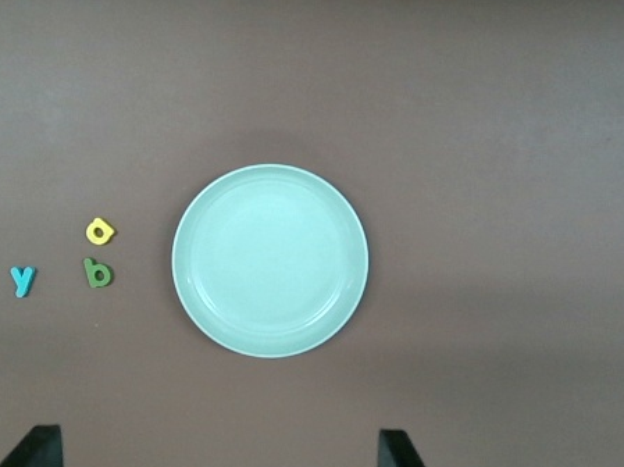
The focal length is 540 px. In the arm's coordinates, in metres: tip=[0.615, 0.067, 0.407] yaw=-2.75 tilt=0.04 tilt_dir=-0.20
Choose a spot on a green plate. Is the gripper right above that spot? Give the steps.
Green plate: at (270, 261)
Where the gripper would land: (259, 266)
Gap right in the image ≈ 0.011 m
Gap up in the image ≈ 0.004 m
Image right, in the arm's axes = (cos(yaw), sin(yaw)) = (cos(-2.75), sin(-2.75)) = (-0.924, -0.382)
Image up, in the arm's axes = (-sin(yaw), cos(yaw)) = (0.382, -0.924)
Move = gap right × image right + gap up × image up = 0.011 × (-0.924, -0.382) + 0.004 × (0.382, -0.924) = (-0.009, -0.008) m
Goal = tip + move = (0.615, 0.067) + (-0.009, -0.008) = (0.606, 0.059) m
Distance to move = √((-0.009)² + (-0.008)²) = 0.012 m
Lined up (within 0.02 m)? 0.012 < 0.02, so yes
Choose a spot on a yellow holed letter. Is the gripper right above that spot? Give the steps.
Yellow holed letter: at (100, 234)
Where the gripper would land: (259, 266)
Gap right in the image ≈ -0.169 m
Gap up in the image ≈ 0.035 m
Image right, in the arm's axes = (cos(yaw), sin(yaw)) = (cos(-2.75), sin(-2.75)) = (-0.924, -0.382)
Image up, in the arm's axes = (-sin(yaw), cos(yaw)) = (0.382, -0.924)
Move = gap right × image right + gap up × image up = -0.169 × (-0.924, -0.382) + 0.035 × (0.382, -0.924) = (0.170, 0.032) m
Goal = tip + move = (0.615, 0.067) + (0.170, 0.032) = (0.785, 0.099) m
Distance to move = √(0.170² + 0.032²) = 0.173 m
Lined up (within 0.02 m)? 0.173 ≥ 0.02, so no
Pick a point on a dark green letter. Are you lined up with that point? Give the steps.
Dark green letter: at (100, 274)
Where the gripper would land: (259, 266)
Gap right in the image ≈ -0.171 m
Gap up in the image ≈ -0.008 m
Image right, in the arm's axes = (cos(yaw), sin(yaw)) = (cos(-2.75), sin(-2.75)) = (-0.924, -0.382)
Image up, in the arm's axes = (-sin(yaw), cos(yaw)) = (0.382, -0.924)
Move = gap right × image right + gap up × image up = -0.171 × (-0.924, -0.382) + (-0.008) × (0.382, -0.924) = (0.155, 0.073) m
Goal = tip + move = (0.615, 0.067) + (0.155, 0.073) = (0.770, 0.140) m
Distance to move = √(0.155² + 0.073²) = 0.171 m
Lined up (within 0.02 m)? 0.171 ≥ 0.02, so no
